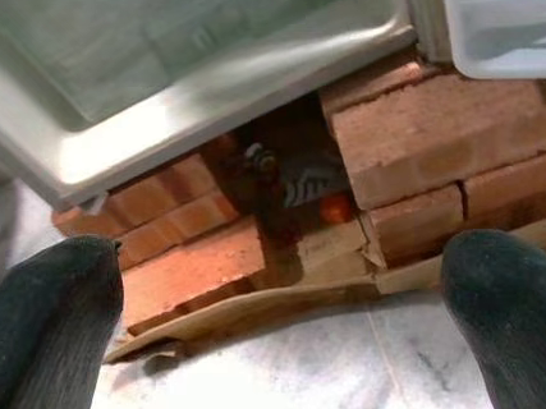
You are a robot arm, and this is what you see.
Query: From the camera's point of view, is point (398,55) more than 10 in away? Yes or no?
Result: Yes.
Query: From the camera's point of view, is point (492,339) more than 6.4 in away? Yes or no?
Result: No.
Query: From the camera's point of view, is point (174,178) more than 43 in away? Yes or no?
Result: No.
